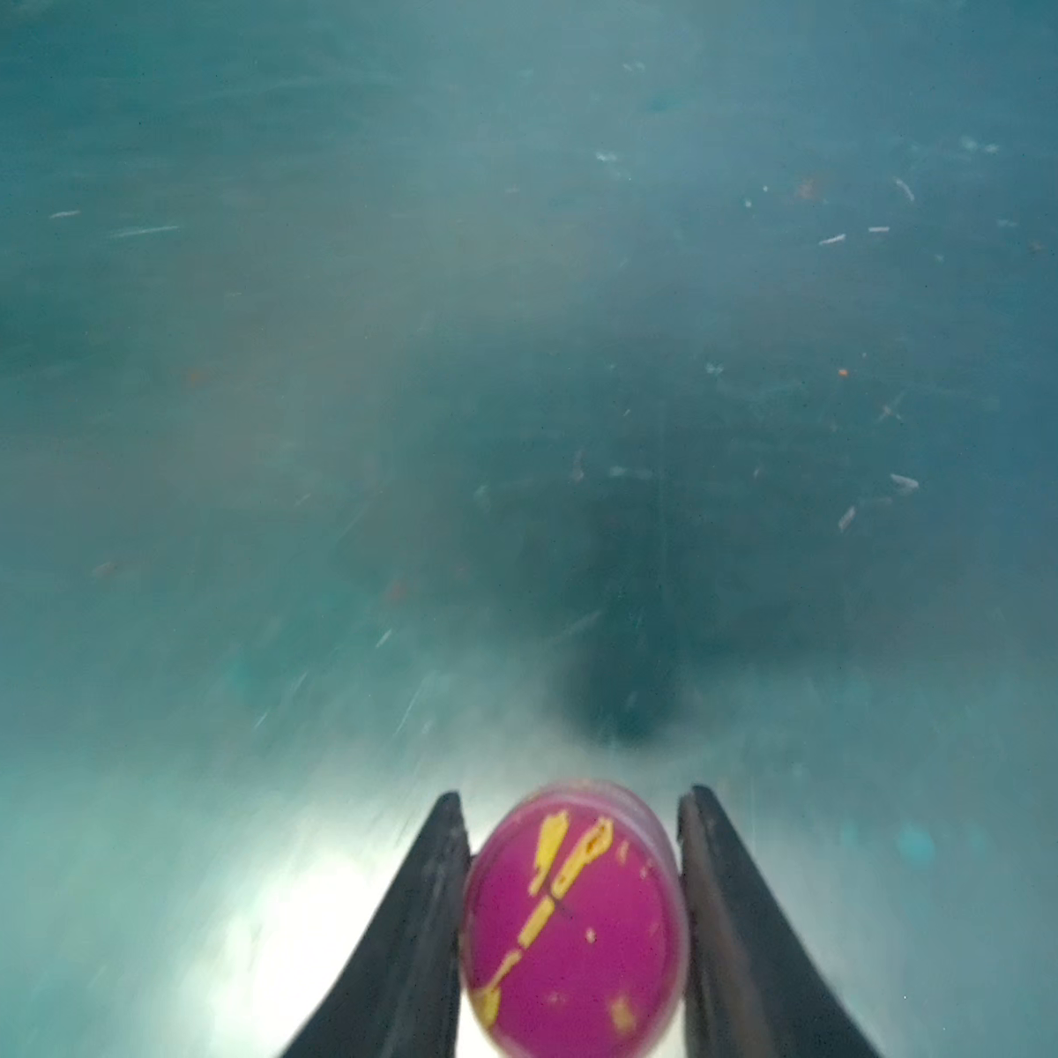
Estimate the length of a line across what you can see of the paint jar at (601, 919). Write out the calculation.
Actual size ≈ 2.9 cm
Opposite edges: (464, 919), (687, 919)
Apparent size = 687 - 464 = 223 px
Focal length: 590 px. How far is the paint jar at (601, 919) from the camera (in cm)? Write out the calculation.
Distance from the camera = focal length × actual size / apparent size = 590 × 2.9 / 223 = 7.7 cm
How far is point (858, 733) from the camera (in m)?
0.139
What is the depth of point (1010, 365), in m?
0.140
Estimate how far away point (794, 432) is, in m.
0.144
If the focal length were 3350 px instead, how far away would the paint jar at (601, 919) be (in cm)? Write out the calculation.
Distance from the camera = focal length × actual size / apparent size = 3350 × 2.9 / 223 = 43.6 cm
